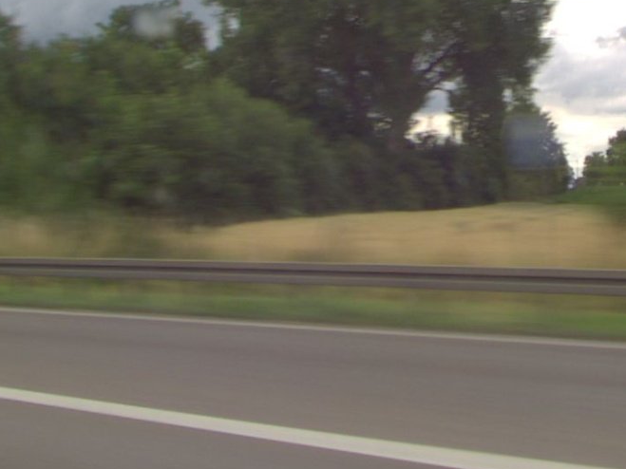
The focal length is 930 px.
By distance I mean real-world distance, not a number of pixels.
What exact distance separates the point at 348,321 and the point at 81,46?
119 feet

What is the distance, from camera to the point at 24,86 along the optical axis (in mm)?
39908

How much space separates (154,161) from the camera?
34.3 metres

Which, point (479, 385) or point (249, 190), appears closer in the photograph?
point (479, 385)

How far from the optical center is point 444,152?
6954cm

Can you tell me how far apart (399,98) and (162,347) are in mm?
51609

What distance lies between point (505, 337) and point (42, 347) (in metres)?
5.36

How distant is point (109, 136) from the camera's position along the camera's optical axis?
121 ft

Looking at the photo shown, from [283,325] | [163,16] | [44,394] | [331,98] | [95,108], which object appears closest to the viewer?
[44,394]

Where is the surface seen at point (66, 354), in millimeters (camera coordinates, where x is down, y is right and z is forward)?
(1235, -2630, 10250)

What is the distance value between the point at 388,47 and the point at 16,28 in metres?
29.1

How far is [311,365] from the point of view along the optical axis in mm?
9323

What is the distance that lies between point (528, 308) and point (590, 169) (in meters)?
2.58

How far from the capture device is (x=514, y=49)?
66.6 meters

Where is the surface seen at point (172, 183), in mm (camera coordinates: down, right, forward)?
(-1792, -5079, 34449)

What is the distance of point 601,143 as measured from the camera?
15.2 metres

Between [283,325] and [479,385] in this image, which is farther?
[283,325]

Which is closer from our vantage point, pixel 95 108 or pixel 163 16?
pixel 95 108

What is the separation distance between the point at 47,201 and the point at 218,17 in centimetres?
3502

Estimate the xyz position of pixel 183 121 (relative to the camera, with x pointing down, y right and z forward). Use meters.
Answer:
(-4.09, -4.82, 35.56)

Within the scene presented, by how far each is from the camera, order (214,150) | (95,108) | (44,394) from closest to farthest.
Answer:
1. (44,394)
2. (214,150)
3. (95,108)

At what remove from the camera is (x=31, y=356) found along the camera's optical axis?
1015cm

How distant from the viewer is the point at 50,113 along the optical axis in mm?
40049
